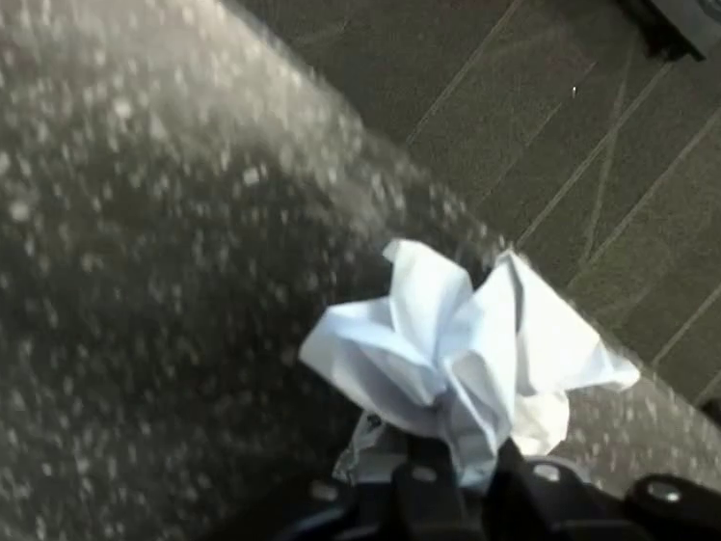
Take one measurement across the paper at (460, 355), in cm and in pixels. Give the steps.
Actual size ≈ 5.0 cm
Edge pixels: (390, 289), (555, 445)
Apparent size = √((555 - 390)² + (445 - 289)²) = 227 px
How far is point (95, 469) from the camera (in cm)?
17.7
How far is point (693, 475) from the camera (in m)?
0.194
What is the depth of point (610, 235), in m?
1.082
